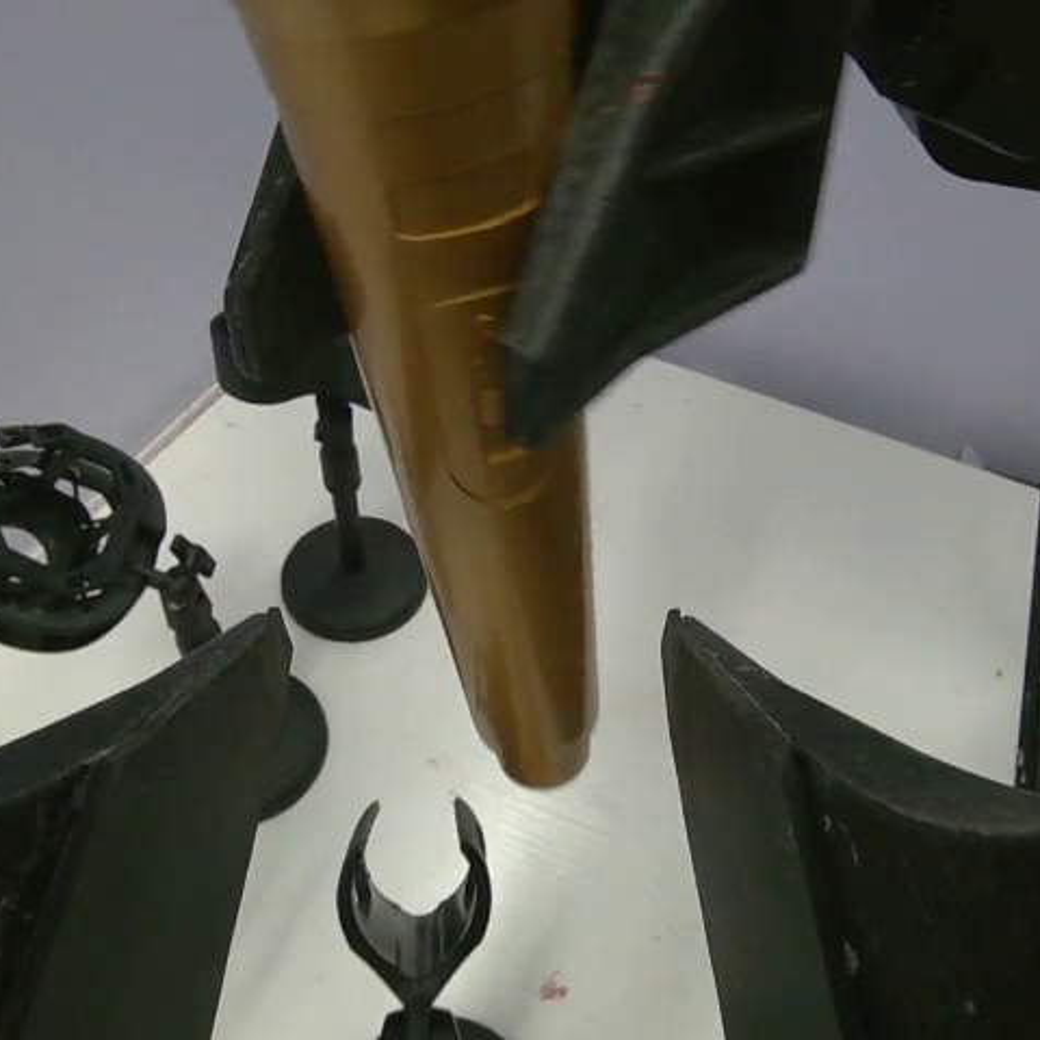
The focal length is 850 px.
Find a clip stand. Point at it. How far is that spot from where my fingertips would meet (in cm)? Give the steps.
Where the fingertips would meet: at (474, 637), depth ≈ 14.9 cm
Clip stand: at (414, 954), depth ≈ 21.1 cm
Forward = object depth − fingertip depth = 21.1 − 14.9 = 6.2 cm
Right of the fingertips ≈ -1.8 cm
Down from the fingertips ≈ 8.7 cm
Distance = √(forward² + right² + down²) = √(6.2² + (-1.8)² + 8.7²) = 10.8 cm
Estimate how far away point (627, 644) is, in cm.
62.7
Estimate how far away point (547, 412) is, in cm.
9.9
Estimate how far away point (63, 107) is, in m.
0.552
